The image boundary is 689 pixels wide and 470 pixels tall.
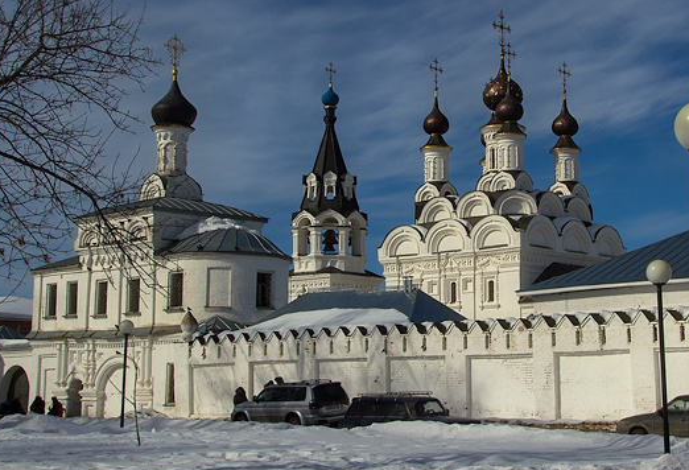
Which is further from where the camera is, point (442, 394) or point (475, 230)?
point (475, 230)

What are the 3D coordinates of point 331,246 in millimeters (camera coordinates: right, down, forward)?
(-610, 562, 53920)

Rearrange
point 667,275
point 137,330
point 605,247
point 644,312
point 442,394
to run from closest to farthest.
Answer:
point 667,275 → point 644,312 → point 442,394 → point 137,330 → point 605,247

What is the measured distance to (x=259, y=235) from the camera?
41812 millimetres

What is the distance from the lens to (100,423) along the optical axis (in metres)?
23.4

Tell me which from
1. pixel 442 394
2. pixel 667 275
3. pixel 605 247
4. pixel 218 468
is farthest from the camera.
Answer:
pixel 605 247

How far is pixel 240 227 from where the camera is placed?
1643 inches

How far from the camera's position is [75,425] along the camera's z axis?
73.7 ft

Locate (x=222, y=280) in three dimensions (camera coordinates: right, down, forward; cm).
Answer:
(-459, 170, 4002)

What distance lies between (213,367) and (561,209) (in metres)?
23.0

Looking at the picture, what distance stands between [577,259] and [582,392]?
25333 millimetres

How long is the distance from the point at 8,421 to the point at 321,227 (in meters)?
31.2

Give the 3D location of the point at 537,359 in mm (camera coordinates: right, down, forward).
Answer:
(4346, 2797, 23231)

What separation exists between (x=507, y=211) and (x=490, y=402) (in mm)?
24392

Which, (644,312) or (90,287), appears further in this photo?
(90,287)

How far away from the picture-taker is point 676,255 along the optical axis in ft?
92.8

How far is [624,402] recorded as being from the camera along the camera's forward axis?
842 inches

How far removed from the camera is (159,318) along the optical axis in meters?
40.8

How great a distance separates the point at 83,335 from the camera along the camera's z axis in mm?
40613

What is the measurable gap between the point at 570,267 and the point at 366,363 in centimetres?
2165

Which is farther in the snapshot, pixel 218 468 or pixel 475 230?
pixel 475 230

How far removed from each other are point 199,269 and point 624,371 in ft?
71.4

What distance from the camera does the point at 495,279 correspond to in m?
45.6
